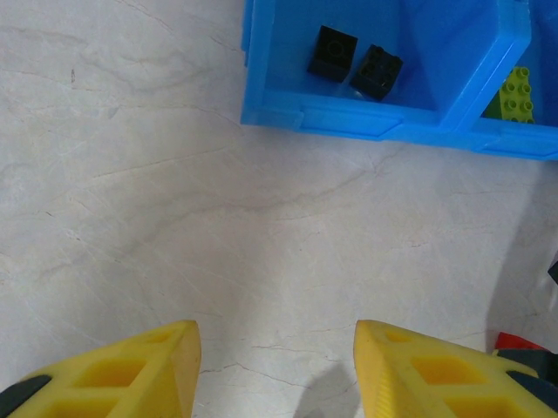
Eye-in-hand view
Compared with the jaws, the black cube brick at [334, 52] is further to the right in the image.
To place the blue bin at [459, 48] at the black cube brick at [334, 52], the robot would have to move it horizontally to the left in the image.
